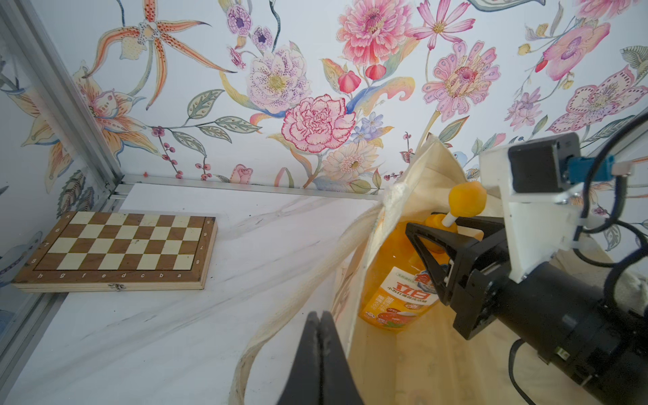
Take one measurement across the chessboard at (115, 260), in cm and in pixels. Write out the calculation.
Real size: about 13.2 cm
Endpoints: (115, 213), (115, 290)
Size in pixels = 290 - 213 = 77 px
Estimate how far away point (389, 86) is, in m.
0.447
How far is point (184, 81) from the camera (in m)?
0.401
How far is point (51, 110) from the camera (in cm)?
37.5
